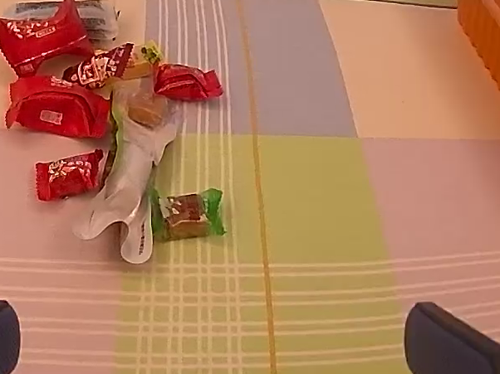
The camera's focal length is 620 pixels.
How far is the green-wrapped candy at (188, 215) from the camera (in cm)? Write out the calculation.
Actual span ≈ 3.8 cm
Endpoints: (152, 215), (223, 215)
Span in pixels = 223 - 152 = 71 px
Depth = focal length × actual span / span in pixels = 620 × 3.8 / 71 = 33.2 cm
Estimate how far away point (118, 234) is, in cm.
33.4
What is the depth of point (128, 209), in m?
0.319
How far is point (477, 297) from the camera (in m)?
0.328
